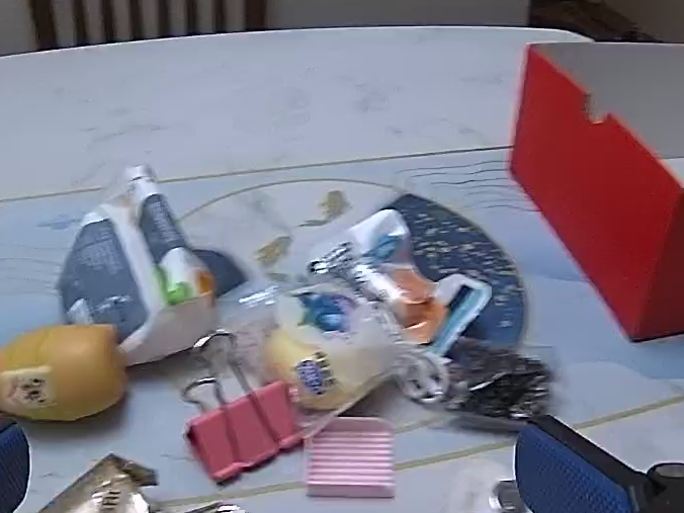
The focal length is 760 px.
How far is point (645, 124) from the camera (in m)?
0.58
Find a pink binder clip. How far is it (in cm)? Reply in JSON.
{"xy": [244, 425], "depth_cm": 35.8}
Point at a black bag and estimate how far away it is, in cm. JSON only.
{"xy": [500, 379], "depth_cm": 36.6}
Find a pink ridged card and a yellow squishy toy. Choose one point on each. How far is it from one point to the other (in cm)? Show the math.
Pink ridged card: pixel (350, 457), depth ≈ 35.8 cm
Yellow squishy toy: pixel (55, 376), depth ≈ 35.3 cm
Difference in the image plane ≈ 14.8 cm
Depth difference = 35.8 − 35.3 = 0.5 cm
Straight-line distance = √(difference in the image plane² + depth difference²) = √(14.8² + 0.5²) = 14.8 cm
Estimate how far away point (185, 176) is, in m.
0.58
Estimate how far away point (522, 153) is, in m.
0.56
